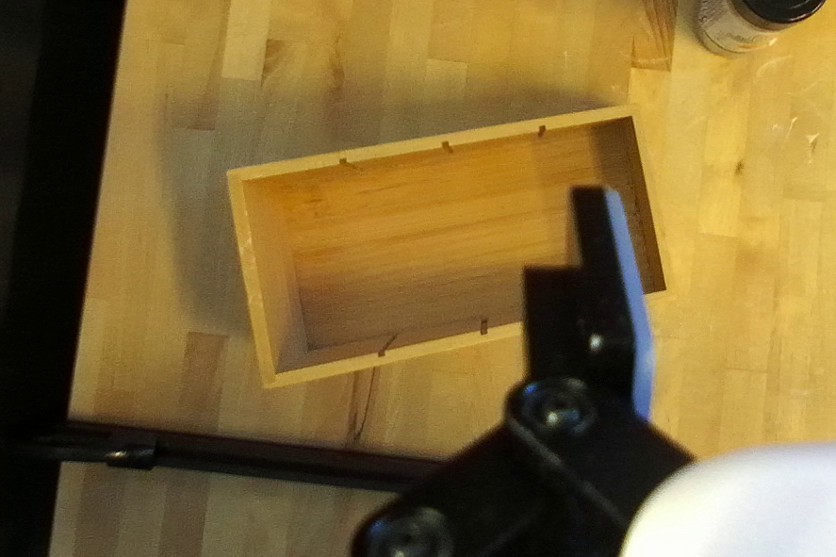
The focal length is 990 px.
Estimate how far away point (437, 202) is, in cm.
67.1
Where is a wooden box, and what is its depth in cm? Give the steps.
Pixel: (393, 233)
Endpoints: (244, 279), (649, 205)
Apparent span = √((649 − 244)² + (279 − 205)²) = 412 px
Physical span ≈ 26.3 cm
Distance from the camera = focal length × physical span / apparent span = 990 × 26.3 / 412 = 63.2 cm
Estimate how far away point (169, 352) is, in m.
0.675
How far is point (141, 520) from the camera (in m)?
0.668
